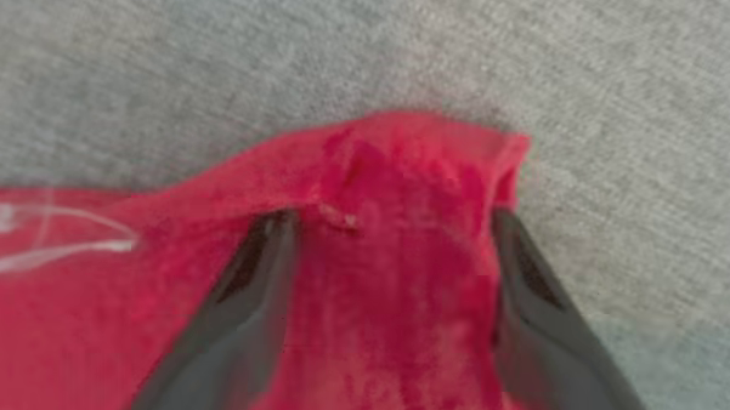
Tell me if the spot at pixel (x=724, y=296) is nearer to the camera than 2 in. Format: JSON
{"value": false}
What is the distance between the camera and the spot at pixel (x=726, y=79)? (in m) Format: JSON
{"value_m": 0.098}
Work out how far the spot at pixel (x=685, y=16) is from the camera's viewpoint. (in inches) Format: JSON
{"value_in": 3.7}
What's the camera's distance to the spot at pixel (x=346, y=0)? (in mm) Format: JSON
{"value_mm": 95}
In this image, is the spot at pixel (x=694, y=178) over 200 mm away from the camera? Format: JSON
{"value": false}
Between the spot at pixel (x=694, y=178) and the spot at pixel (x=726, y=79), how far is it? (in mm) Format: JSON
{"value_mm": 18}
